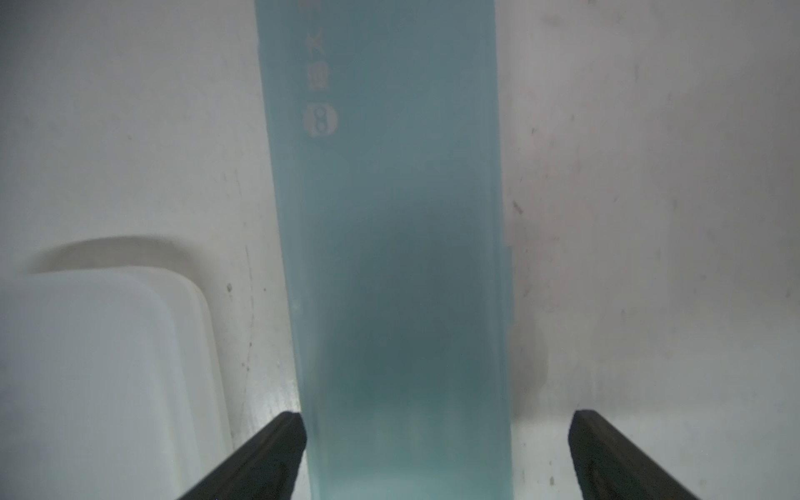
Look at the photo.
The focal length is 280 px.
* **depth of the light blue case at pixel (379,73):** 10 centimetres
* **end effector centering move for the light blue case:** 2 centimetres left / 10 centimetres up
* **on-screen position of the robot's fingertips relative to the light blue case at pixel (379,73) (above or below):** below
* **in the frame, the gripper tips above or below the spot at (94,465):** above
